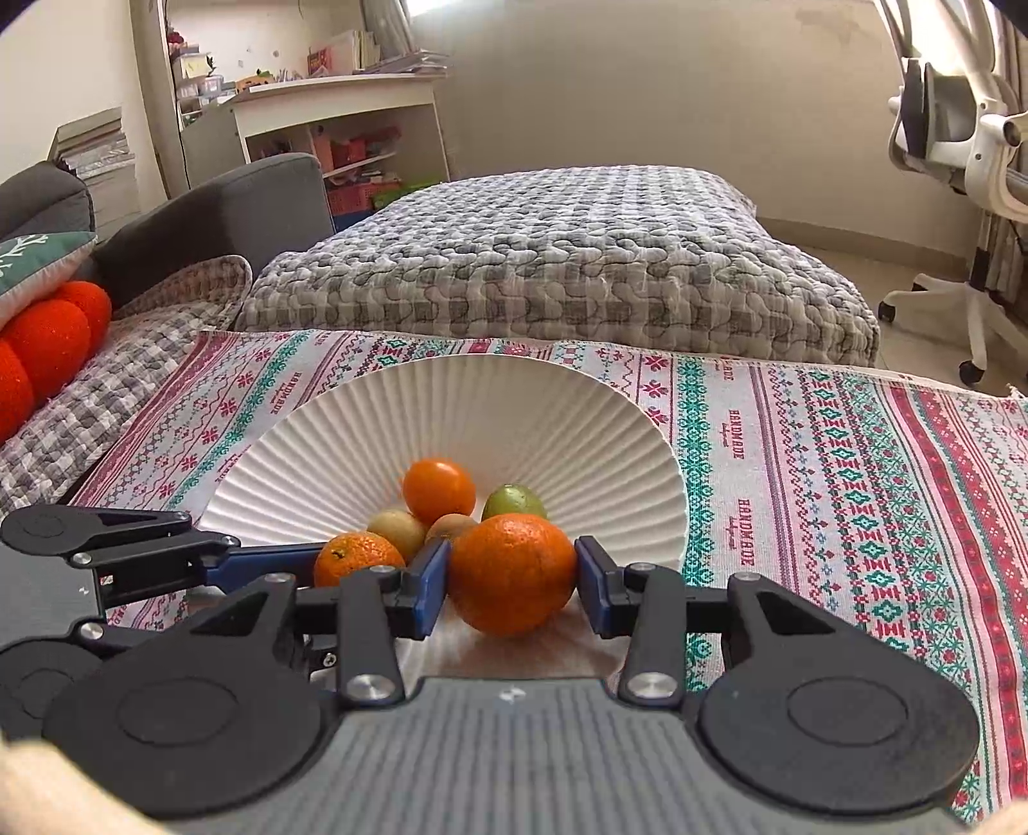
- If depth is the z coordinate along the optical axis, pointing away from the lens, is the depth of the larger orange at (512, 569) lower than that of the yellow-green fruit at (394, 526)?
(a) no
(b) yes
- b
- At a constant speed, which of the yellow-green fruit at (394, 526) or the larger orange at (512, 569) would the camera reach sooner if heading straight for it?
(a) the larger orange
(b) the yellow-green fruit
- a
